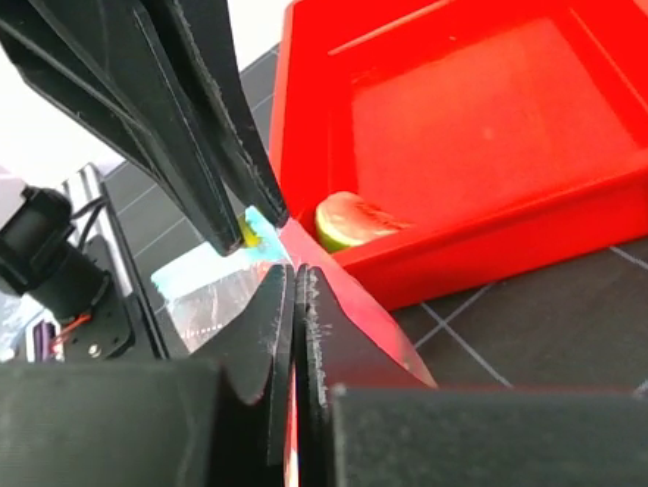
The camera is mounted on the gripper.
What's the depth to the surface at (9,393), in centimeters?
~3.3 cm
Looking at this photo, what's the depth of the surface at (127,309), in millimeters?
~536 mm
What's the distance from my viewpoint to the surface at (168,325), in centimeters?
~51.0 cm
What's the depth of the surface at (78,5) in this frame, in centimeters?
~10.1 cm
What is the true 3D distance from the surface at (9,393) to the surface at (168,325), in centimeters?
~49.5 cm
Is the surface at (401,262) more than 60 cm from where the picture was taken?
No
